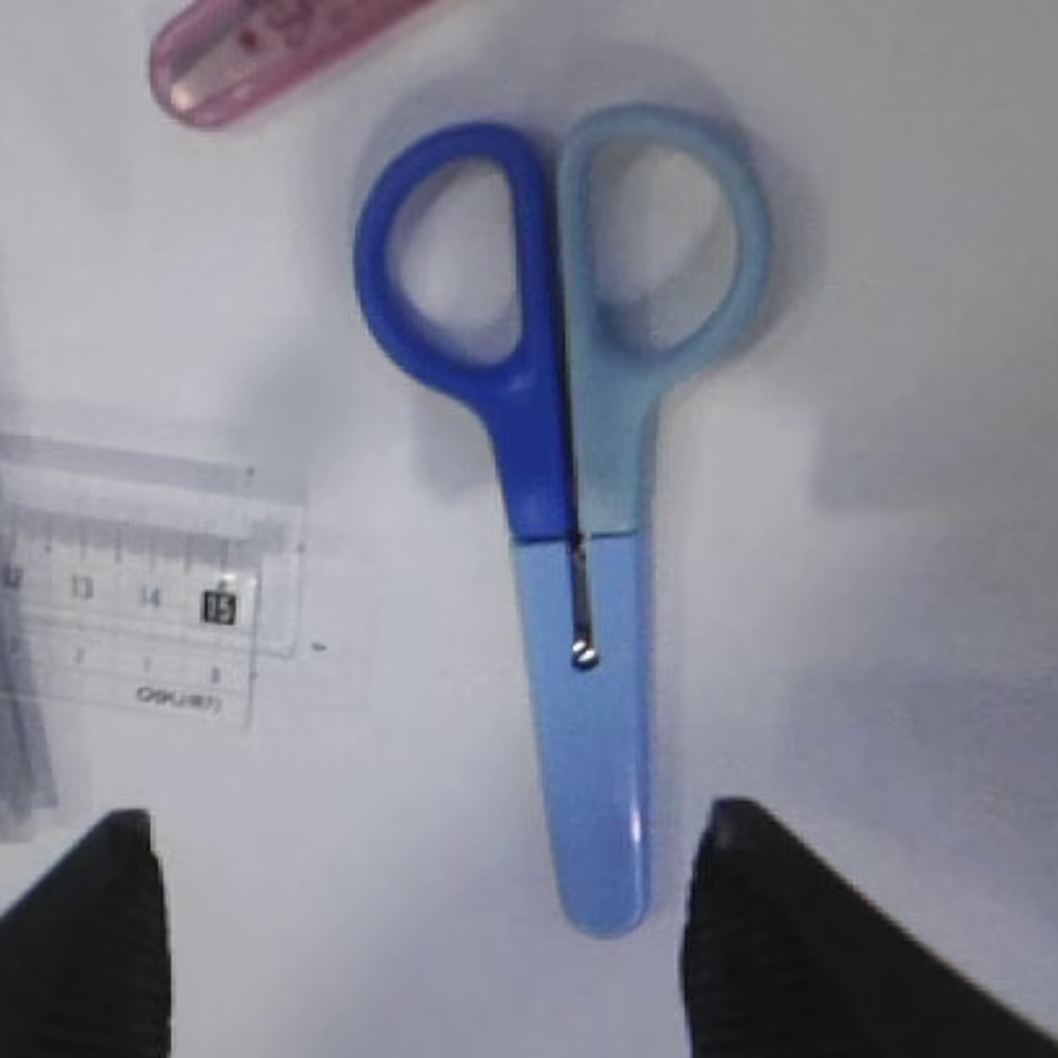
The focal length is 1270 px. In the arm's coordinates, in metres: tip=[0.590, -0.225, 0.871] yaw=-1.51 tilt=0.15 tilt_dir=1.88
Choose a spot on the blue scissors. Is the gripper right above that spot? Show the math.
Blue scissors: pixel (574, 496)
Going straight down, the gripper lands at: (482, 527)
Error right in the picture: about 0.012 m
Error up in the picture: about 0.007 m
Picture right, in the arm's axes = (cos(yaw), sin(yaw)) = (cos(-1.51), sin(-1.51)) = (0.061, -0.998)
Picture up, in the arm's axes = (-sin(yaw), cos(yaw)) = (0.998, 0.061)
Move = error right * picture right + error up * picture up = 0.012 * (0.061, -0.998) + 0.007 * (0.998, 0.061) = (0.008, -0.012) m
Target = tip + move = (0.590, -0.225) + (0.008, -0.012) = (0.598, -0.237) m
Length of the move = sqrt(0.008^2 + (-0.012)^2) = 0.014 m
Lined up (within 0.02 m)? 0.014 < 0.02, so yes
